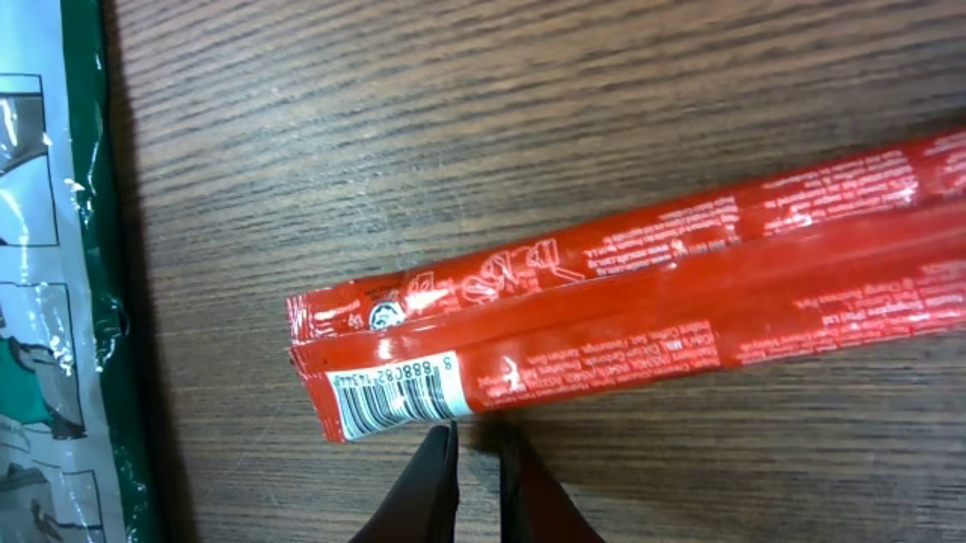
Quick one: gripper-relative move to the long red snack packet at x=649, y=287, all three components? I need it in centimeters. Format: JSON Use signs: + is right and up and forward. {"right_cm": 2.6, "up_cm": 3.8, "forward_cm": -0.5}
